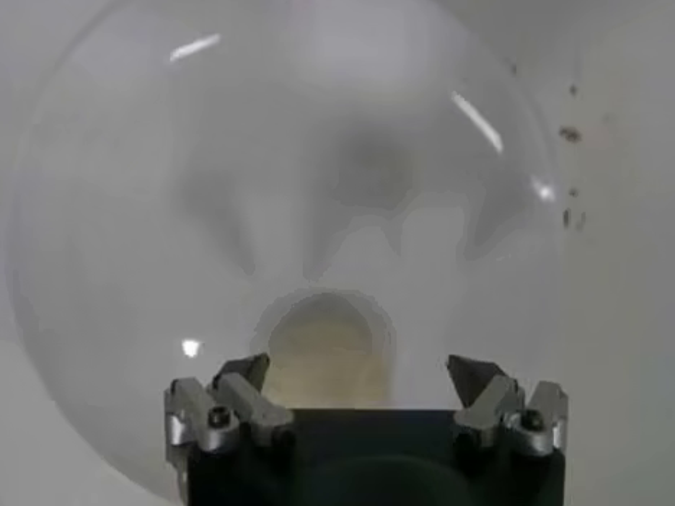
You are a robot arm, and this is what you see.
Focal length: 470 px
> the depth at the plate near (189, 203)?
11.0 in
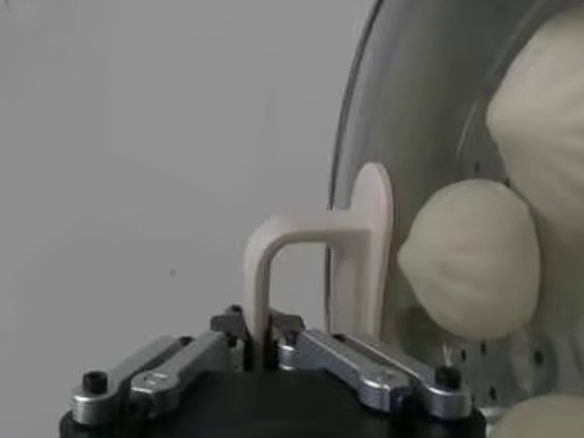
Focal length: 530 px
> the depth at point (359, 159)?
11.8 in
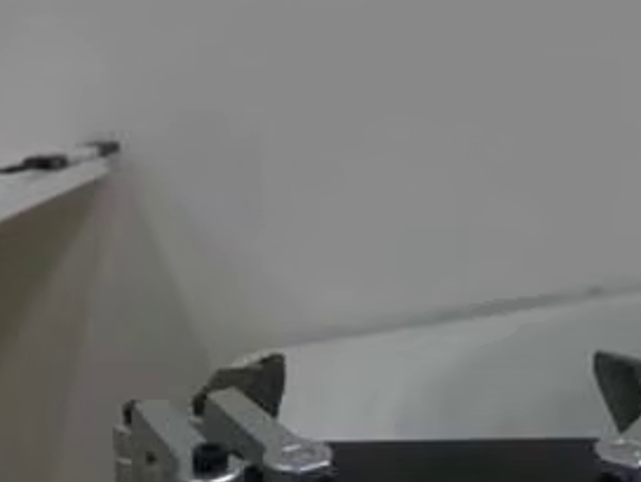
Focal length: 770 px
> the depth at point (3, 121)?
30.2 in
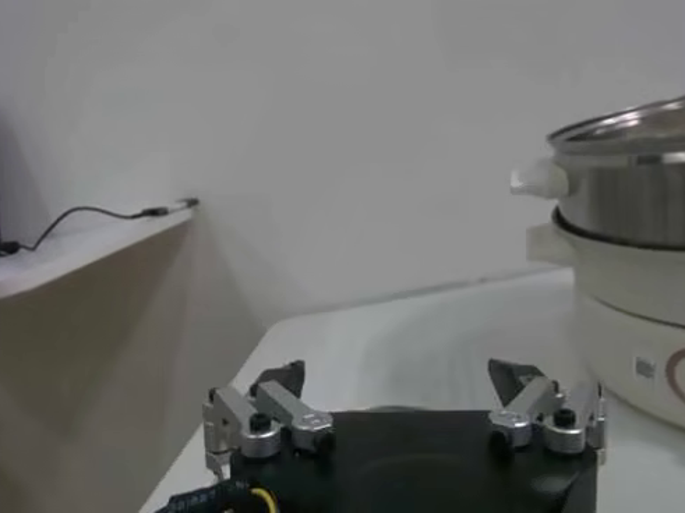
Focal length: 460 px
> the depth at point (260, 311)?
30.7 in
